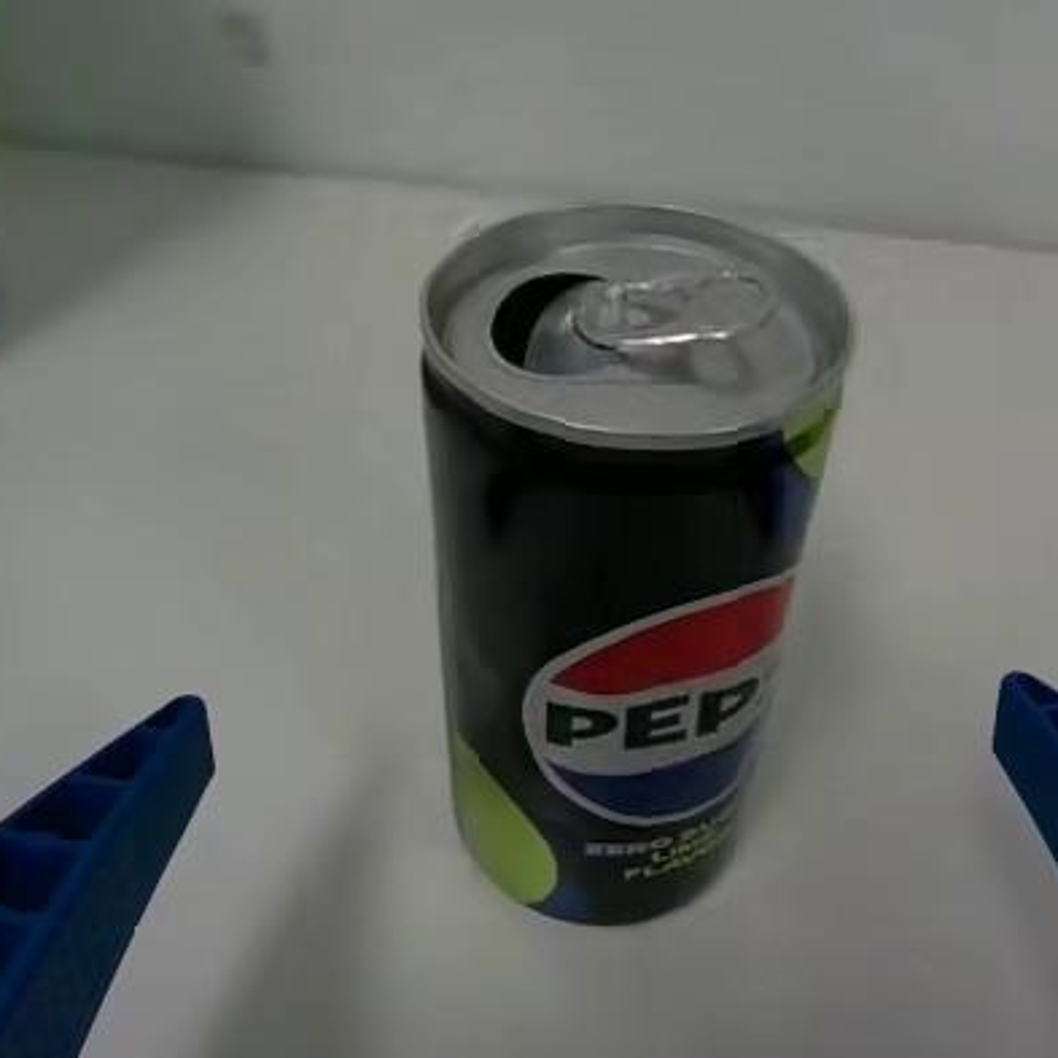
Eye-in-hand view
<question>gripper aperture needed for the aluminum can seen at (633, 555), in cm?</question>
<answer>4.7 centimeters.</answer>
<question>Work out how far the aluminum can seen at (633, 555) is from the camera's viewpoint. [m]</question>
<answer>0.119 meters.</answer>
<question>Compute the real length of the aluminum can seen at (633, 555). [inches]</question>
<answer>4.4 inches.</answer>
